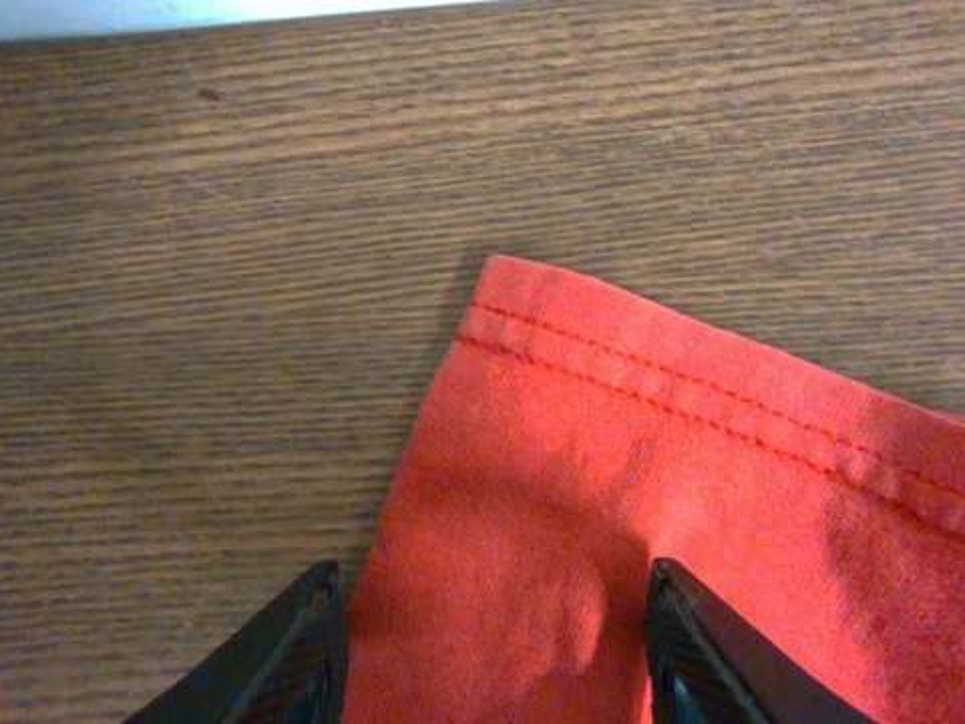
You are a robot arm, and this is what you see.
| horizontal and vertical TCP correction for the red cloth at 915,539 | right 63 mm, up 6 mm |
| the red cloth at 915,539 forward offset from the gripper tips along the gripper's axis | 5 mm |
